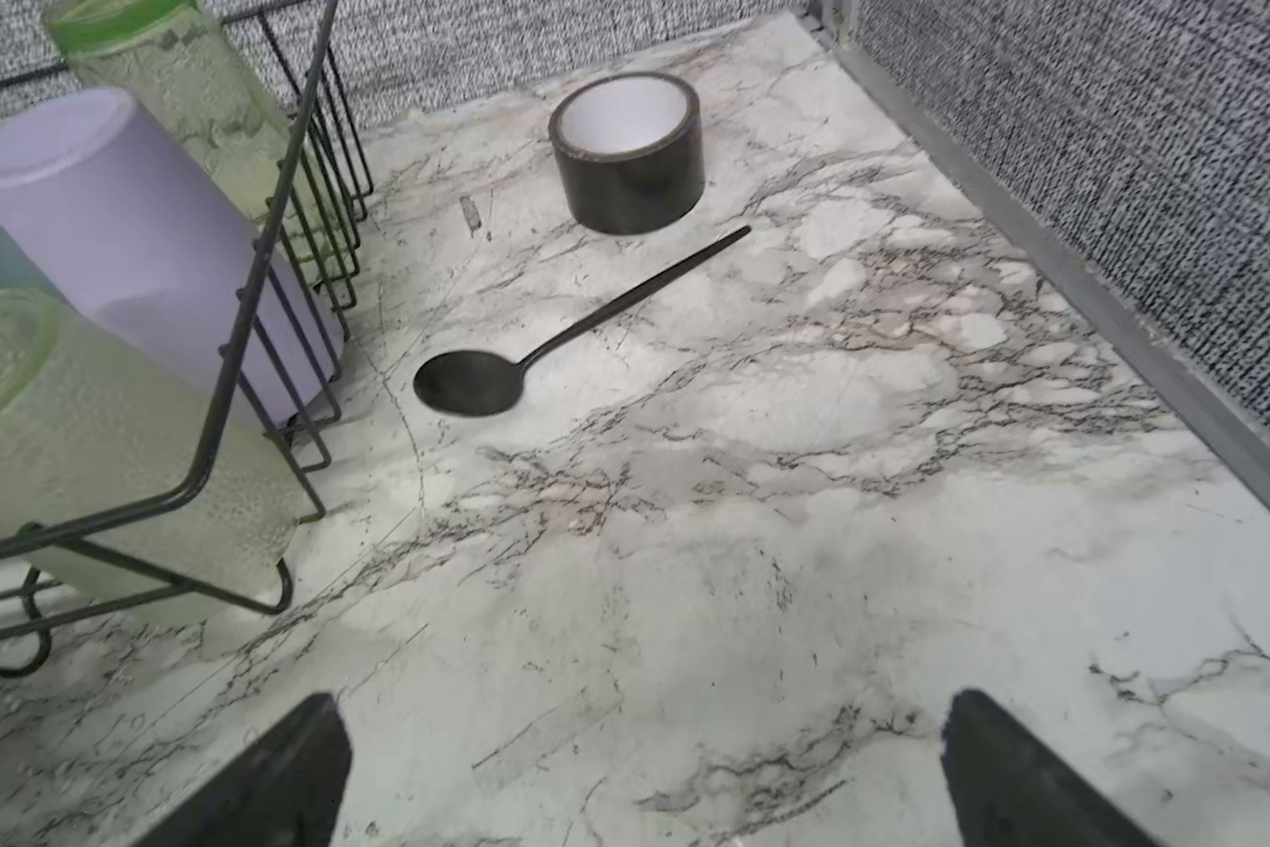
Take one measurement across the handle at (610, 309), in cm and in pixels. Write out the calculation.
Physical size: about 15.4 cm
Opposite edges: (519, 363), (749, 228)
Apparent size = sqrt((749 - 519)^2 + (363 - 228)^2) = 267 px
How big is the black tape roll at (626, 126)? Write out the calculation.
Physical size: about 10.2 cm
Opposite edges: (621, 74), (631, 234)
Apparent size = sqrt((631 - 621)^2 + (234 - 74)^2) = 160 px
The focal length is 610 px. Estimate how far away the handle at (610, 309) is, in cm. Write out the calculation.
Depth = focal length * physical size / apparent size = 610 * 15.4 / 267 = 35.2 cm
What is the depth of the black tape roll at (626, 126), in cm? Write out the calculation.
Depth = focal length * physical size / apparent size = 610 * 10.2 / 160 = 38.9 cm
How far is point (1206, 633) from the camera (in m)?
0.207
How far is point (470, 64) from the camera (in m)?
0.529
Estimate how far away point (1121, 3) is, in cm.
31.1
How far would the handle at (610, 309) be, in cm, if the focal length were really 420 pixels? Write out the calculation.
Depth = focal length * physical size / apparent size = 420 * 15.4 / 267 = 24.2 cm
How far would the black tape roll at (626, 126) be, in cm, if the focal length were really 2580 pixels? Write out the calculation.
Depth = focal length * physical size / apparent size = 2580 * 10.2 / 160 = 164.5 cm
